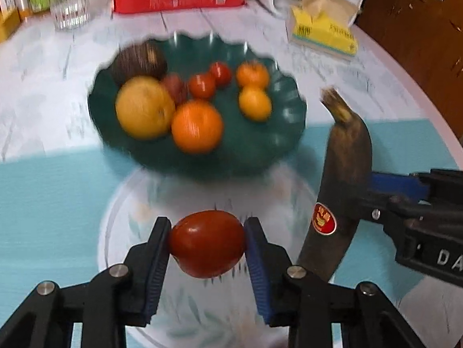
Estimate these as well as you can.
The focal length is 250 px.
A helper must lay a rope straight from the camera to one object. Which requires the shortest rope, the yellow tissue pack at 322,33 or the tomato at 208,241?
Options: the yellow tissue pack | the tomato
the tomato
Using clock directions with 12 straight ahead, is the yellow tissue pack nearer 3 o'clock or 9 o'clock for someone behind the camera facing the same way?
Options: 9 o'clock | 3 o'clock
3 o'clock
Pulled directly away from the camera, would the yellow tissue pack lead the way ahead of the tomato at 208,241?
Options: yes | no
yes
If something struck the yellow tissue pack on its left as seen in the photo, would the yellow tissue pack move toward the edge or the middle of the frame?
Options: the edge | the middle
the edge
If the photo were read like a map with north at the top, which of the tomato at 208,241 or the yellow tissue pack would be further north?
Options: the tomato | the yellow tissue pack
the yellow tissue pack
